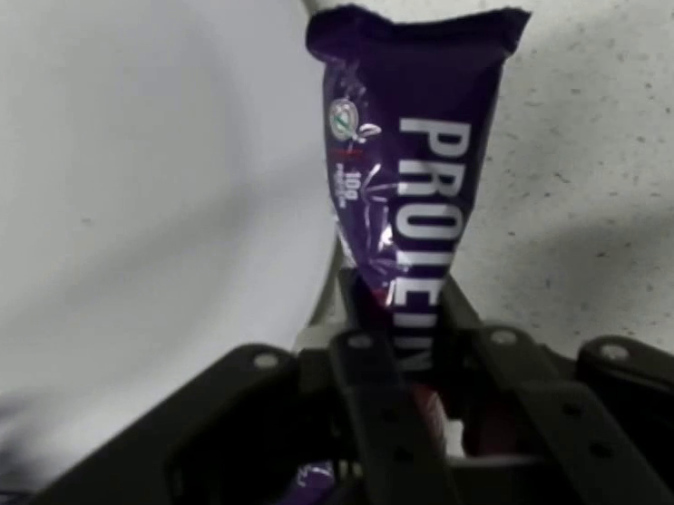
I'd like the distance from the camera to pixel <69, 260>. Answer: roughly 9.6 inches
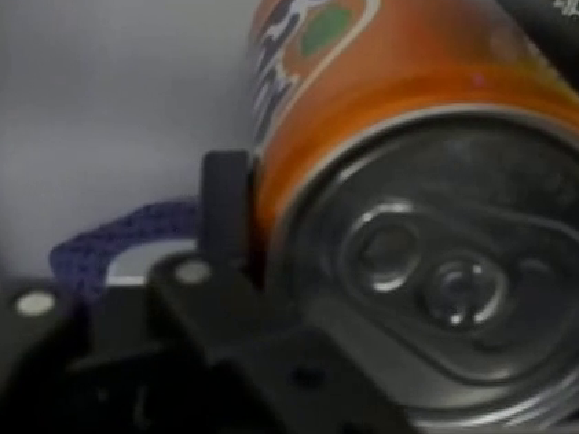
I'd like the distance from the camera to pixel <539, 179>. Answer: roughly 5.6 inches
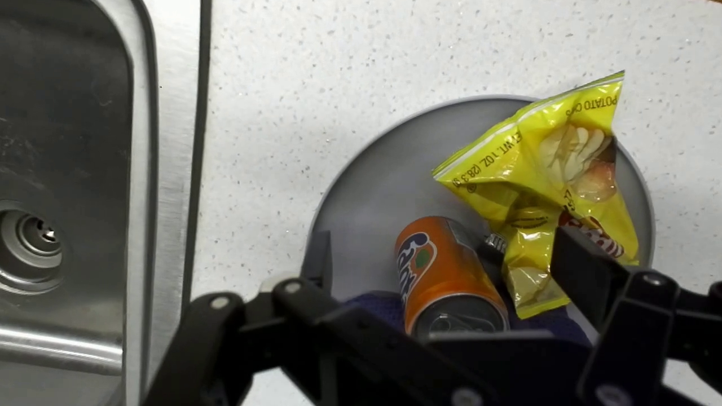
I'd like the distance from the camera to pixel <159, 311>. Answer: roughly 13.1 inches
